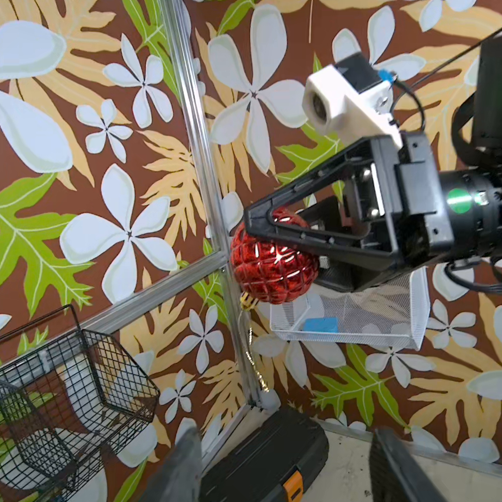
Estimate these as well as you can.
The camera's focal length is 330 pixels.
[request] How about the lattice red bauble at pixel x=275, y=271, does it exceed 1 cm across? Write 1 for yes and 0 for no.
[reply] 1
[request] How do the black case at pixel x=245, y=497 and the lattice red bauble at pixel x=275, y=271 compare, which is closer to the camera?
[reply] The lattice red bauble is closer to the camera.
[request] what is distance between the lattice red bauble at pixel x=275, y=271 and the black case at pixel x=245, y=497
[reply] It comes to 0.546 m.
